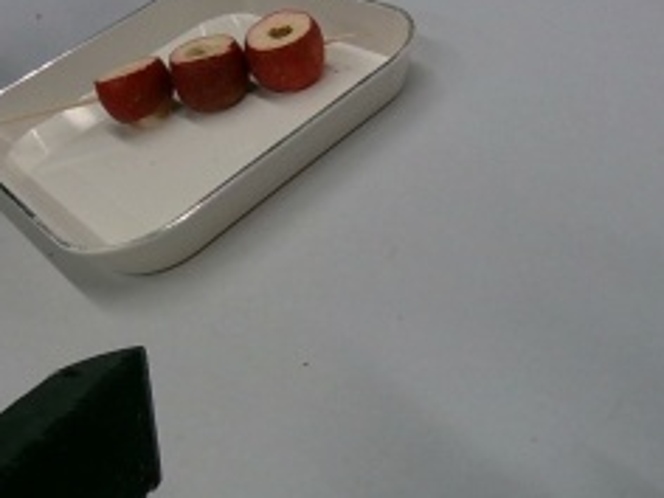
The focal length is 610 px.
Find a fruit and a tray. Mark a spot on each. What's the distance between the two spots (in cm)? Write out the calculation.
Fruit: pixel (209, 71), depth ~ 23.3 cm
Tray: pixel (223, 198), depth ~ 18.6 cm
Offset in the image plane ~ 6.1 cm
Depth offset = 23.3 - 18.6 = 4.7 cm
Distance = sqrt(offset in the image plane**2 + depth offset**2) = sqrt(6.1**2 + 4.7**2) = 7.7 cm
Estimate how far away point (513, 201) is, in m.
0.182
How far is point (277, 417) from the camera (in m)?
0.152
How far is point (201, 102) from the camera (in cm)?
24.0
